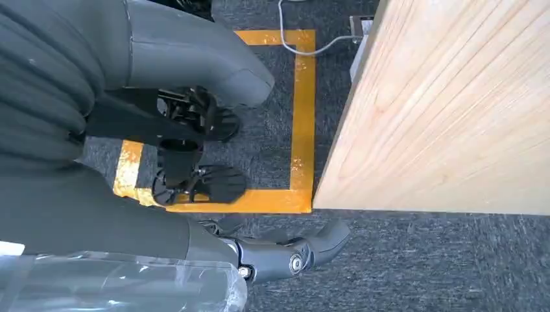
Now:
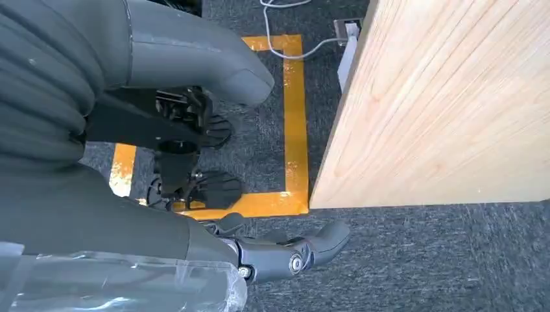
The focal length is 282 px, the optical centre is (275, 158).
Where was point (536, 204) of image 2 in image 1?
[547, 218]
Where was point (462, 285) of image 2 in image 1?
[463, 295]
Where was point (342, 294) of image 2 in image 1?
[340, 295]
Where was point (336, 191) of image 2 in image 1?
[340, 193]
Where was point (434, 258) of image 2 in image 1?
[436, 266]
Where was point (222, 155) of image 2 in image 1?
[228, 149]
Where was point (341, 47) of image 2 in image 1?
[355, 44]
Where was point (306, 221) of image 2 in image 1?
[308, 220]
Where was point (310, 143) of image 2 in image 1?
[317, 142]
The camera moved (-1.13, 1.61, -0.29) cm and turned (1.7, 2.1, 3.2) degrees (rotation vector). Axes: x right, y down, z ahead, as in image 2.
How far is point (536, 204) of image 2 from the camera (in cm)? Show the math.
Match in image 1: (547, 218)
Lens distortion: small
Corrected for the turn = (547, 218) rotated by (-1.7, -2.1, -3.2) degrees = (532, 210)
Shift in y = 210 - 204 = 6 px, too small to triangulate
Depth ≈ 79.2 cm
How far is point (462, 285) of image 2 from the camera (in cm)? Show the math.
Match in image 1: (463, 295)
Lens distortion: small
Corrected for the turn = (463, 295) rotated by (-1.7, -2.1, -3.2) degrees = (458, 292)
Shift in y = 292 - 285 = 7 px, too small to triangulate
Depth ≈ 71.0 cm
